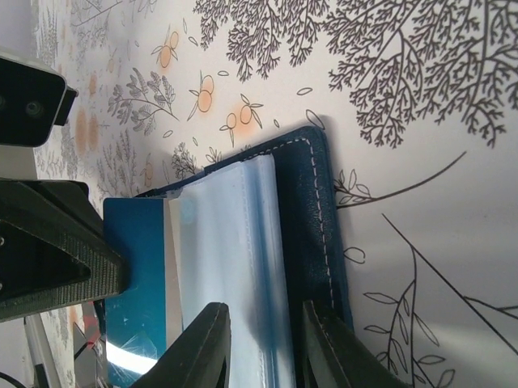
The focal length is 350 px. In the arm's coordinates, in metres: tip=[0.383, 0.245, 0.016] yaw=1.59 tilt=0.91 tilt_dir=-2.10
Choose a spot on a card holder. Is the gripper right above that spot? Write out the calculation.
Card holder: pixel (312, 238)
Spot straight below the gripper: (280, 317)
Gap right in the image ≈ 0.006 m
Gap up in the image ≈ 0.022 m
Image right, in the arm's axes = (cos(yaw), sin(yaw)) = (cos(1.59), sin(1.59)) = (-0.019, 1.000)
Image up, in the arm's axes = (-sin(yaw), cos(yaw)) = (-1.000, -0.019)
Move = gap right × image right + gap up × image up = 0.006 × (-0.019, 1.000) + 0.022 × (-1.000, -0.019) = (-0.022, 0.006) m
Goal = tip + move = (0.383, 0.245) + (-0.022, 0.006) = (0.361, 0.251) m
Length of the move = √((-0.022)² + 0.006²) = 0.023 m
Lined up (within 0.02 m)? 0.023 ≥ 0.02, so no
